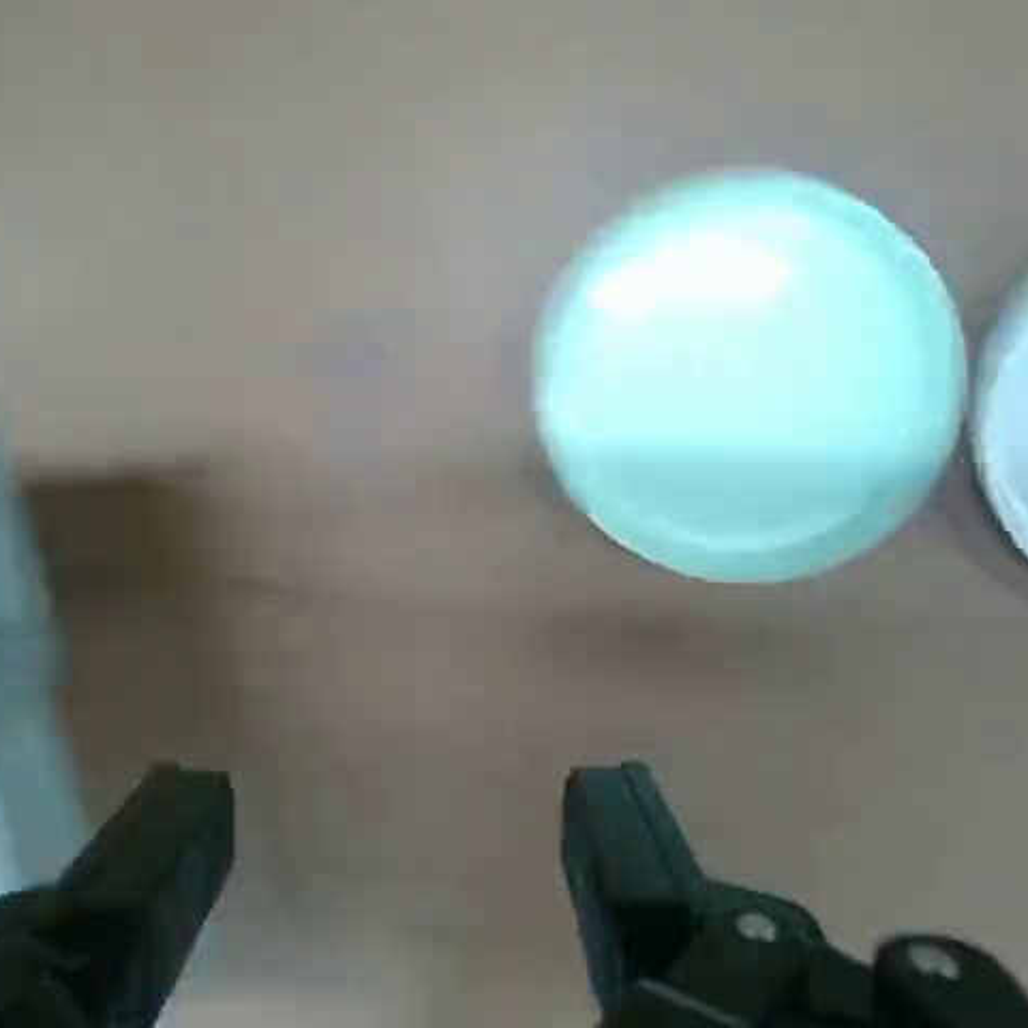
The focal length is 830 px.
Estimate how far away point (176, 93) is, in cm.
43.4
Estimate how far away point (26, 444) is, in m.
0.496
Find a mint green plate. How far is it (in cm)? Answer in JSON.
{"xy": [752, 369], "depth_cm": 39.4}
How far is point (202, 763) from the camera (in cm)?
51.0
